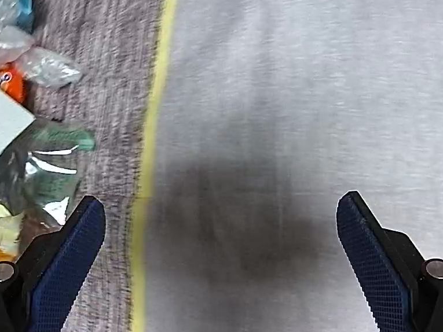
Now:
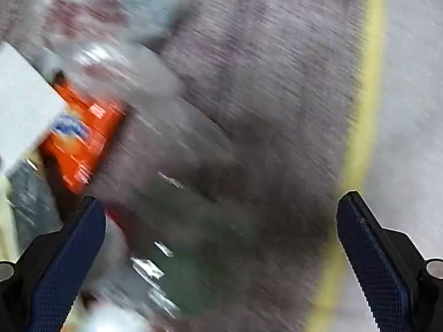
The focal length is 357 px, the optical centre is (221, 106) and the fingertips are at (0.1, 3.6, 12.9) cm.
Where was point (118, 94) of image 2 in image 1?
out of view
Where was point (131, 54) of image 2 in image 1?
[0, 32]
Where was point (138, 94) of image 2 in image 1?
[8, 52]
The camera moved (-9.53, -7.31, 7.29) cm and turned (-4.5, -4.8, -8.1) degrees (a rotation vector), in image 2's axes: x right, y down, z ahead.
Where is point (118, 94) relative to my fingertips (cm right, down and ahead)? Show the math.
Match in image 1: out of view, so can't triangulate
Estimated depth ≈ 18.2 cm
Right of the camera ≈ -5.4 cm
Down from the camera ≈ -0.7 cm
From the fingertips = (right, down, depth) − fingertips = (-5.4, -0.7, 18.2) − (0.1, 3.6, 12.9) = (-5.5, -4.3, 5.3) cm
Is that point where the fingertips would close? no
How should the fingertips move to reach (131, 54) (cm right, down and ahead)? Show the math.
Match in image 1: (0, 32)
Lens distortion: too large to triangulate
Estimated depth ≈ 18.5 cm
Right of the camera ≈ -4.8 cm
Down from the camera ≈ -2.8 cm
From the fingertips = (right, down, depth) − fingertips = (-4.8, -2.8, 18.5) − (0.1, 3.6, 12.9) = (-4.9, -6.4, 5.6) cm
Is that point where the fingertips would close? no
